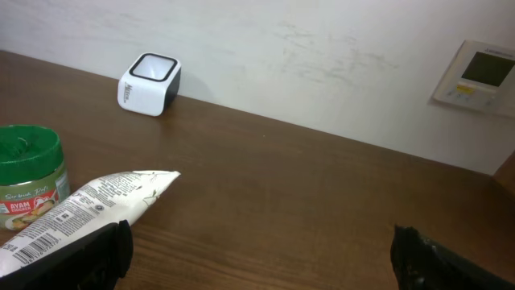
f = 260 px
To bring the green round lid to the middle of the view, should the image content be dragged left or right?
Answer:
right
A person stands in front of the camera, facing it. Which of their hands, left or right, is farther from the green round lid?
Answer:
left
